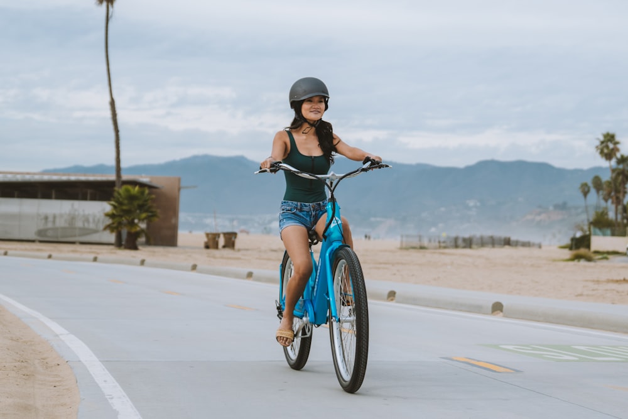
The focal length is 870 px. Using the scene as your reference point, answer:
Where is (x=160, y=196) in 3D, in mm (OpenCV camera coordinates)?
(-10239, -838, 57750)

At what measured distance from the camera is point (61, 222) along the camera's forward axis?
172ft

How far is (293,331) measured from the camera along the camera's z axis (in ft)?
22.8

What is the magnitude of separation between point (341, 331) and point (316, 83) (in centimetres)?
191

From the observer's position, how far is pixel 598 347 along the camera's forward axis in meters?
9.80

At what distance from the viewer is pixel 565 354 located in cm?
891

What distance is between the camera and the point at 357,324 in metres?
5.84

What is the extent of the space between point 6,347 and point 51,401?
8.56 ft

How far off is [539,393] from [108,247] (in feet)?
149

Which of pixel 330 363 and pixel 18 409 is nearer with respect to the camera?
pixel 18 409

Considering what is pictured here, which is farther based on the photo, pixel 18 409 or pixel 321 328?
pixel 321 328

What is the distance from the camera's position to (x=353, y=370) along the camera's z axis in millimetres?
5973

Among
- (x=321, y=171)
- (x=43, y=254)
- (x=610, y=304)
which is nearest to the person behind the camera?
(x=321, y=171)

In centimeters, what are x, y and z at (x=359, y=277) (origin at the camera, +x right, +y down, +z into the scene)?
(31, 46, 585)

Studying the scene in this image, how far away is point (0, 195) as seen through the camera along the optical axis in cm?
5603

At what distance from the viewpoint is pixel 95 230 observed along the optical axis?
5222cm

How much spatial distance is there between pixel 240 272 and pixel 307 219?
18116 mm

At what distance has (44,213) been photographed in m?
52.4

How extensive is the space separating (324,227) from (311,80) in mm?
1148

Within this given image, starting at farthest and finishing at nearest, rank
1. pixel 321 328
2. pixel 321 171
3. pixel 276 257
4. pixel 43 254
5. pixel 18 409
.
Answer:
pixel 276 257, pixel 43 254, pixel 321 328, pixel 321 171, pixel 18 409

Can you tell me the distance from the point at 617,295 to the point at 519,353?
11.6m

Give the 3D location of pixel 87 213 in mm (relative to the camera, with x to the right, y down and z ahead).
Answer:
(-13643, 227, 52188)

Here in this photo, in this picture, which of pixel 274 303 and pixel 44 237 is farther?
pixel 44 237
